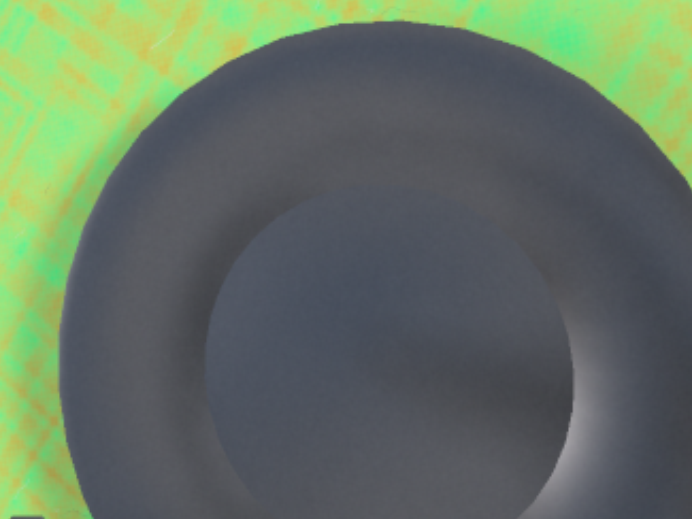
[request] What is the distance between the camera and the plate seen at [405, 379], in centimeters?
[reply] 19.3 cm
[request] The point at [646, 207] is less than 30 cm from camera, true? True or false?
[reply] True
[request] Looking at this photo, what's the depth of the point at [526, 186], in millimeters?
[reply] 177 mm
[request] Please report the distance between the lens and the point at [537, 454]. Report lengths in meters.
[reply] 0.184 m
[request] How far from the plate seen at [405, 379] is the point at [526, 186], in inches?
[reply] 2.2 in
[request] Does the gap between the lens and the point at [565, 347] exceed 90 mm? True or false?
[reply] True
